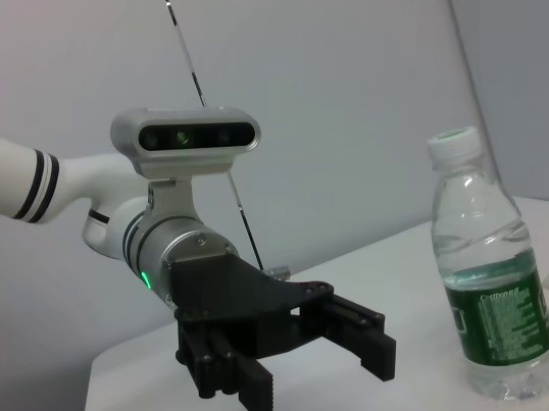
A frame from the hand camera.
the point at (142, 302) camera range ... 815 mm
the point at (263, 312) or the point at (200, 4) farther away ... the point at (200, 4)
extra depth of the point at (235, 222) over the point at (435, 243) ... 426 mm
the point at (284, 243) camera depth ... 848 mm
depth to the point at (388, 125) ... 846 mm
